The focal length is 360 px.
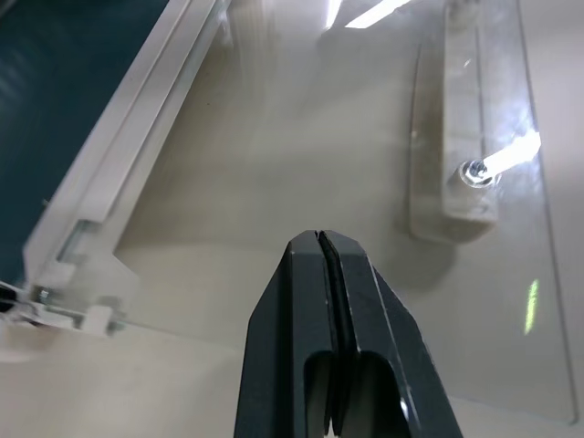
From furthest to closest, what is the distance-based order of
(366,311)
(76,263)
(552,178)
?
(552,178) → (76,263) → (366,311)

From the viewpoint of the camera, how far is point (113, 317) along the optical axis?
136 mm

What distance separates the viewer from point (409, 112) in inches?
8.27

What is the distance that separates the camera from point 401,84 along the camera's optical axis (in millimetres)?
222

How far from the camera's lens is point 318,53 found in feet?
0.805

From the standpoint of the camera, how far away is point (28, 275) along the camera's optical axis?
0.391 ft

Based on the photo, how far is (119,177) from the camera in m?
0.132

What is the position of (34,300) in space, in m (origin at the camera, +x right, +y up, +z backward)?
(-0.085, -0.026, -0.117)

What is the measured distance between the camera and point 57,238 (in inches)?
4.95

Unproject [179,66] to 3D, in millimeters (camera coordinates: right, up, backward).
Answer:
(-50, 69, -159)

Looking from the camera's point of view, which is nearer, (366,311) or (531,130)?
(366,311)

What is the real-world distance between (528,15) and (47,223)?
0.301m

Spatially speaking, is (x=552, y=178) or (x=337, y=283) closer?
(x=337, y=283)

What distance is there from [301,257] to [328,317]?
0.64 inches

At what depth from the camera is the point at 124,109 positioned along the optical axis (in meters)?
0.147

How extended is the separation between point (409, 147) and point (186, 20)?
130 millimetres

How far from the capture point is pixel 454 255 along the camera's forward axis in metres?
0.163

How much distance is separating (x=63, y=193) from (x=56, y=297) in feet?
0.125

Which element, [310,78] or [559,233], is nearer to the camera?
[559,233]

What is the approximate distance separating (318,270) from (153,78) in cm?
12.7

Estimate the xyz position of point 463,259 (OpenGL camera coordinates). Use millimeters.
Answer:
(77, -18, -162)

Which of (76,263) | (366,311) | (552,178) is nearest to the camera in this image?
(366,311)
